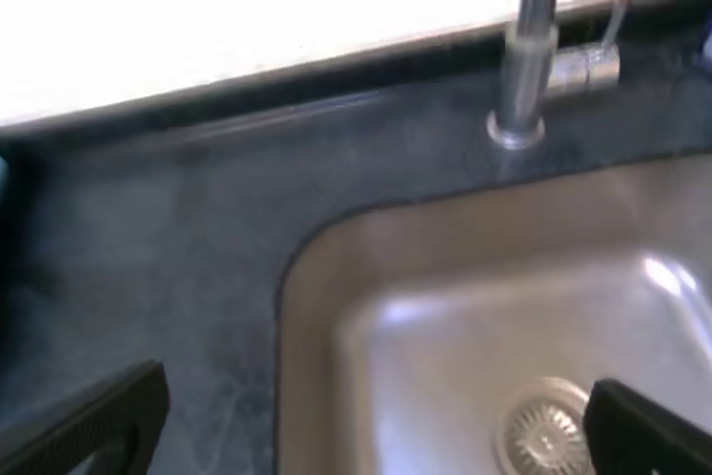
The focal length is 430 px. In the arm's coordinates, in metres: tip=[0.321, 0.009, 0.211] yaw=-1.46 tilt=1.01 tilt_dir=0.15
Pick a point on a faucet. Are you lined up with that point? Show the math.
Faucet: at (543, 74)
Going straight down, the gripper lands at: (420, 407)
Offset right in the image ≈ 0.087 m
Offset up in the image ≈ 0.206 m
Image right, in the arm's axes = (cos(yaw), sin(yaw)) = (cos(-1.46), sin(-1.46)) = (0.111, -0.994)
Image up, in the arm's axes = (-sin(yaw), cos(yaw)) = (0.994, 0.111)
Move = offset right × image right + offset up × image up = 0.087 × (0.111, -0.994) + 0.206 × (0.994, 0.111) = (0.214, -0.064) m
Target = tip + move = (0.321, 0.009) + (0.214, -0.064) = (0.535, -0.055) m
Distance to move = √(0.214² + (-0.064)²) = 0.223 m
Lined up (within 0.02 m)? 0.223 ≥ 0.02, so no
